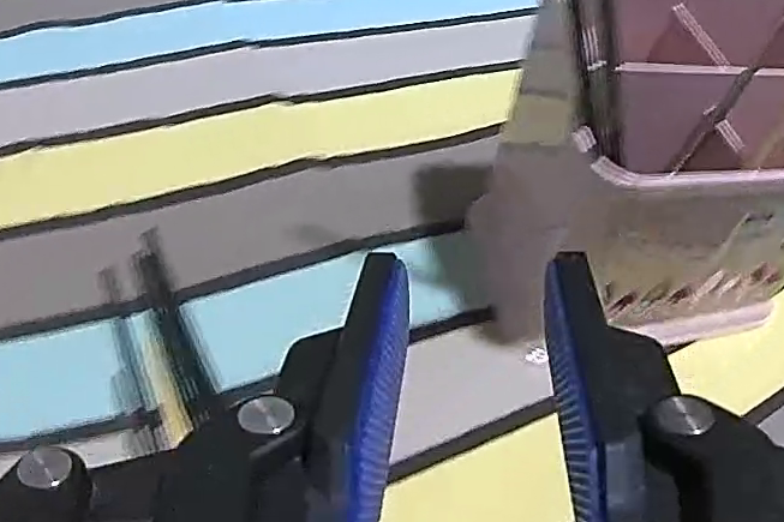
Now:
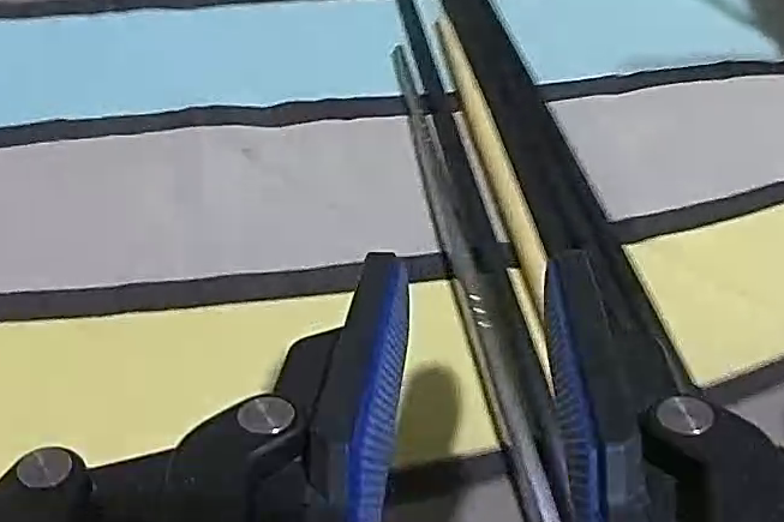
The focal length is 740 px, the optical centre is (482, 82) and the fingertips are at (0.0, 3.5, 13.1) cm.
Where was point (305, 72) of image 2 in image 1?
[47, 402]
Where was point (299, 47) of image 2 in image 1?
[40, 379]
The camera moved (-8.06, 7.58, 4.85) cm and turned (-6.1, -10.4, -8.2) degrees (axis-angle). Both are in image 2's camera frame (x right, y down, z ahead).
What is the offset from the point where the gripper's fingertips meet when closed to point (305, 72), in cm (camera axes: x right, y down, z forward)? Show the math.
Same point in image 1: (47, 402)
Lens distortion: too large to triangulate
Depth ≈ 21.1 cm
Right of the camera = (x - centre x) × depth / focal length = (305 - 482) × 21.1 / 740 = -5.0 cm
Down from the camera = (y - centre y) × depth / focal length = (72 - 82) × 21.1 / 740 = -0.3 cm
From the fingertips = (right, down, depth) - fingertips = (-5.0, -0.3, 21.1) - (0.0, 3.5, 13.1) = (-5.0, -3.8, 8.0) cm
If I closed now, would that point be between the fingertips? no
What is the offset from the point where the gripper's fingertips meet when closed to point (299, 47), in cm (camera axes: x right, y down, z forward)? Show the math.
Same point in image 1: (40, 379)
Lens distortion: too large to triangulate
Depth ≈ 21.7 cm
Right of the camera ≈ -5.5 cm
Down from the camera ≈ -1.1 cm
From the fingertips = (right, down, depth) - fingertips = (-5.5, -1.1, 21.7) - (0.0, 3.5, 13.1) = (-5.5, -4.6, 8.6) cm
If I closed now, would that point be between the fingertips? no
